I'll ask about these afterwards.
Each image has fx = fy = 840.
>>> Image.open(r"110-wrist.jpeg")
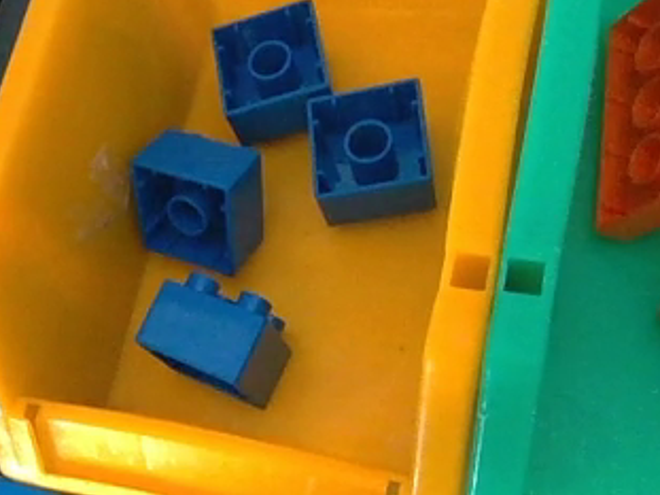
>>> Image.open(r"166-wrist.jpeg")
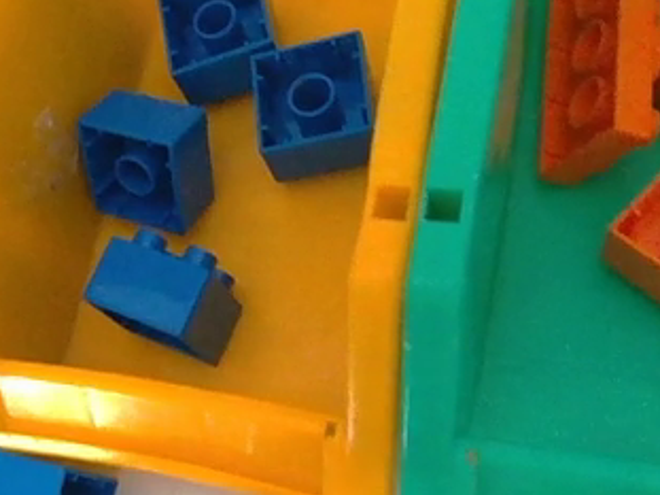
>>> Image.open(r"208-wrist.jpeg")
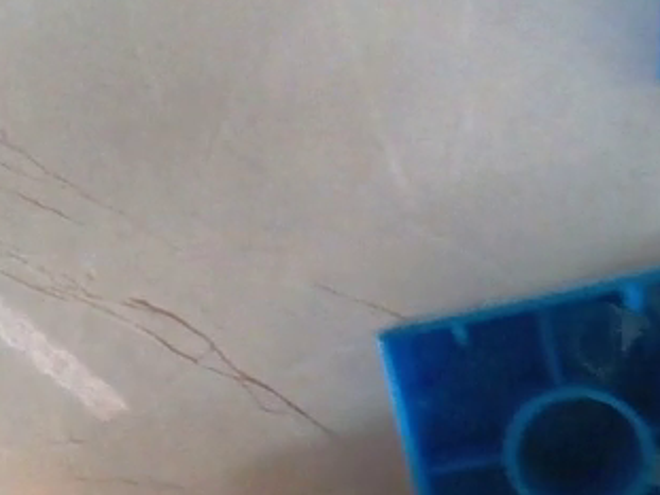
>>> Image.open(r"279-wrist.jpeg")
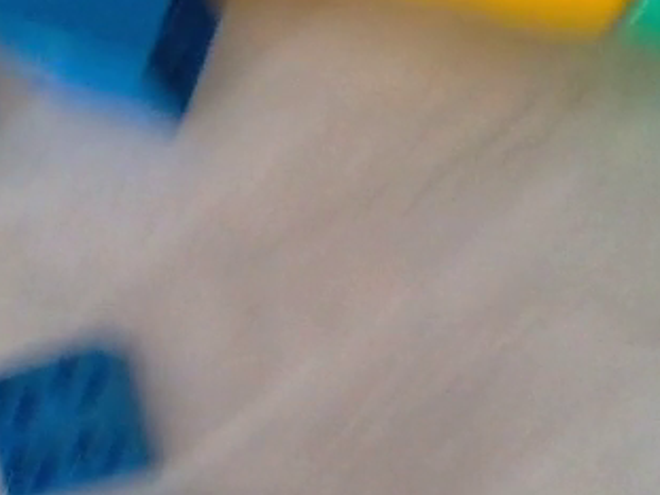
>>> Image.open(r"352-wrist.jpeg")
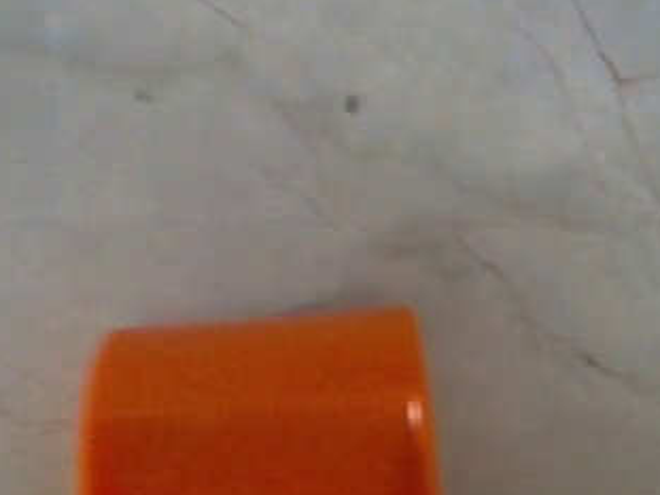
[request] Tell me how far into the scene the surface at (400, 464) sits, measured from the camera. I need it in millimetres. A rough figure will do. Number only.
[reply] 74
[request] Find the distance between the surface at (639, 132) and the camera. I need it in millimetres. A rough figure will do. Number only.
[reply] 91
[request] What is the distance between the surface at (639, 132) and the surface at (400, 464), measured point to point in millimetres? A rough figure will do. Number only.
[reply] 43
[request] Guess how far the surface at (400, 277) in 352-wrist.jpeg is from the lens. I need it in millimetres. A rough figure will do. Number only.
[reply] 91
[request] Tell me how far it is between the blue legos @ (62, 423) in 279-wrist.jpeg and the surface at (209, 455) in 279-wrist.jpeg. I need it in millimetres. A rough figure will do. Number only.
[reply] 35
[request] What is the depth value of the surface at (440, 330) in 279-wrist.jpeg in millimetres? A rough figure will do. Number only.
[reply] 188
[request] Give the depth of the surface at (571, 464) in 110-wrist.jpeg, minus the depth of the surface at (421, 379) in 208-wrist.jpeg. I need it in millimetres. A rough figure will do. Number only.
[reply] 128
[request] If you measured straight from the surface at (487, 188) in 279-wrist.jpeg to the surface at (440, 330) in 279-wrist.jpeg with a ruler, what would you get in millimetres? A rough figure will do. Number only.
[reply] 33
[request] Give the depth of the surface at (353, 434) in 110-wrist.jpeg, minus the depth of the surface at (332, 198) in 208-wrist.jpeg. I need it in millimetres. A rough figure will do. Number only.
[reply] 120
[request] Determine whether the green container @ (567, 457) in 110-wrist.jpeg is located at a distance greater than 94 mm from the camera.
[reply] Yep.
